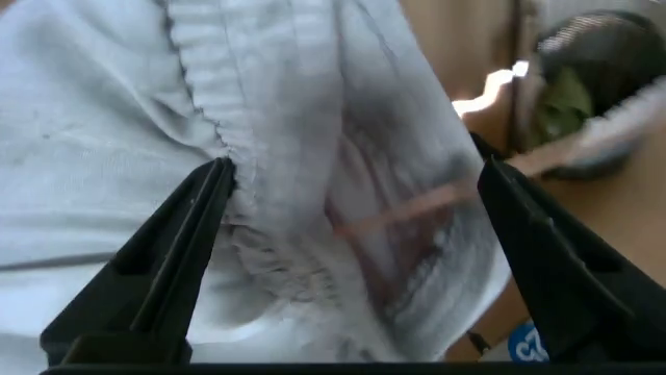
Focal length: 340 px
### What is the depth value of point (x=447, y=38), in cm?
104.0 cm

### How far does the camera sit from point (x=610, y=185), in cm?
105.2 cm

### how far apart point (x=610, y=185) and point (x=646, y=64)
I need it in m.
0.365 m

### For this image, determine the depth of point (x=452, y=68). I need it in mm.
1006 mm

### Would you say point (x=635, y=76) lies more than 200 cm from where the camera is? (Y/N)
N

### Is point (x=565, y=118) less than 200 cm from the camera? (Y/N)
Y

